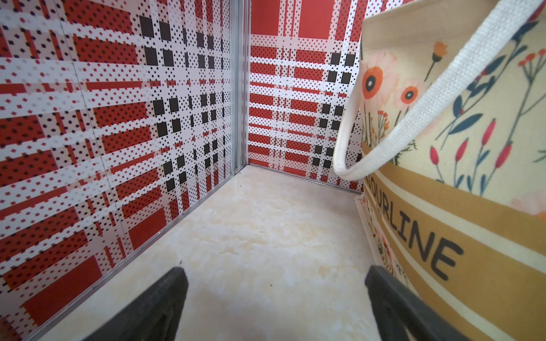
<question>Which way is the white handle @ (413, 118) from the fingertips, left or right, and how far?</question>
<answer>right by 0.103 m</answer>
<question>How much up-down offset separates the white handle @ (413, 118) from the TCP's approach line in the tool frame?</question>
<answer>up by 0.055 m</answer>
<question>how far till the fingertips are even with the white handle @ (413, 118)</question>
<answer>0.082 m</answer>
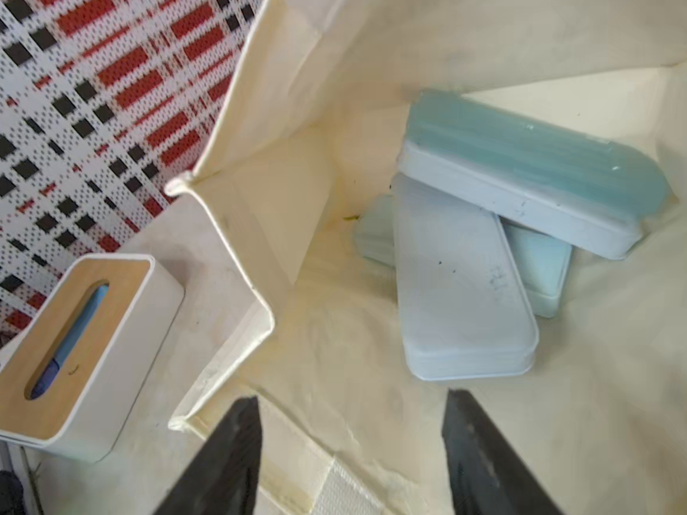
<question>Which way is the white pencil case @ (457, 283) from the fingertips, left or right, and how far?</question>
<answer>right by 0.071 m</answer>
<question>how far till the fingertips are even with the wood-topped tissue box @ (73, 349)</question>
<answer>0.225 m</answer>
